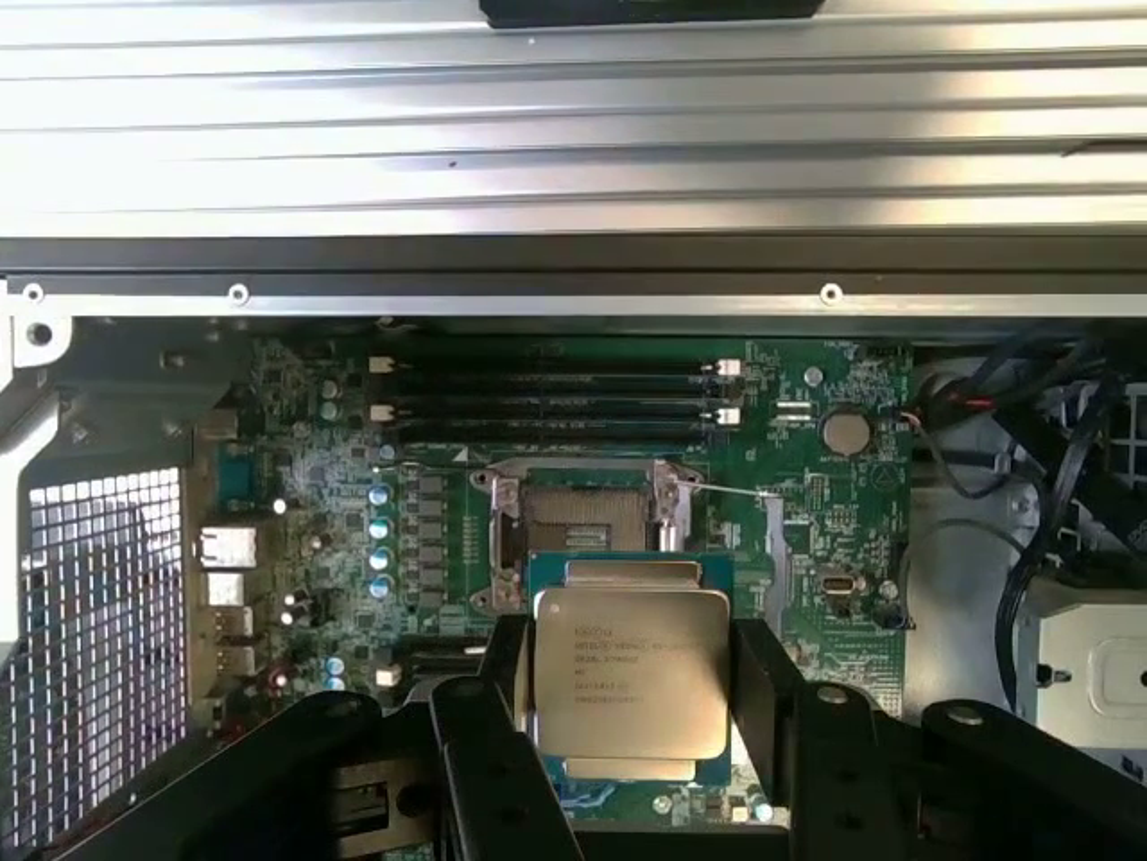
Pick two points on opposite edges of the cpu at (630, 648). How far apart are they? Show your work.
Physical span: about 4.4 cm
Opposite edges: (630, 555), (630, 781)
Span in pixels = 781 - 555 = 226 px
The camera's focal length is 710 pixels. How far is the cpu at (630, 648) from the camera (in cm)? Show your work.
Distance = focal length * physical span / span in pixels = 710 * 4.4 / 226 = 13.8 cm
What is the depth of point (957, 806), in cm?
9.2
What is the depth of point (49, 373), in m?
0.181
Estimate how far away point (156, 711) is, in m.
0.269
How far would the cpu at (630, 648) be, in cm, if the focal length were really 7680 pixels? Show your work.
Distance = focal length * physical span / span in pixels = 7680 * 4.4 / 226 = 149.5 cm
